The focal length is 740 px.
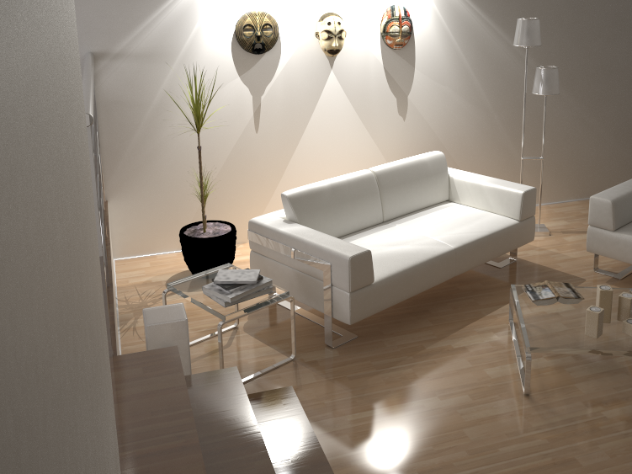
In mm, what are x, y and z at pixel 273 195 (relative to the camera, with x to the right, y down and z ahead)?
(-320, -318, 5658)

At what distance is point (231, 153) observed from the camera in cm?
546

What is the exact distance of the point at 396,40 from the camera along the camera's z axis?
5.45m

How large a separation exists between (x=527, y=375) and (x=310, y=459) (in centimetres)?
120

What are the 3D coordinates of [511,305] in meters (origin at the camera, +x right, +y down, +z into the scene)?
(1.14, 0.40, 4.33)

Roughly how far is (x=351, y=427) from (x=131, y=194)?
2655 mm

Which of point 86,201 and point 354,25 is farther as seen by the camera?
point 354,25

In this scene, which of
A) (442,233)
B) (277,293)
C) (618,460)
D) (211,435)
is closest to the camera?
(211,435)

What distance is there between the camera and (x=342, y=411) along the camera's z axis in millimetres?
3604

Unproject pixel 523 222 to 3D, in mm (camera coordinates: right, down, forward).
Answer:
(1401, -95, 4920)

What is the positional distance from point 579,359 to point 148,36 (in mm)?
3431

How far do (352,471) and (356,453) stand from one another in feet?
0.38

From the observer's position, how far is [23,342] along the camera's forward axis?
38 cm

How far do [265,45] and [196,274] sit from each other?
1.91 m

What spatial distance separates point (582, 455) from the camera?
10.6ft

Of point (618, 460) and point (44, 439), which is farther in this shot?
point (618, 460)

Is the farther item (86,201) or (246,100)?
(246,100)

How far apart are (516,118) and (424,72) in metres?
0.95

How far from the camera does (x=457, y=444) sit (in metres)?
3.33

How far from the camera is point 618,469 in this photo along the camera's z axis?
313 centimetres

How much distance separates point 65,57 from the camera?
3.32 feet

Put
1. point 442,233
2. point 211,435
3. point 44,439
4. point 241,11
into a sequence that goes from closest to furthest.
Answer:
point 44,439, point 211,435, point 442,233, point 241,11

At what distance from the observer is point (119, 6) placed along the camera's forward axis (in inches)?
193
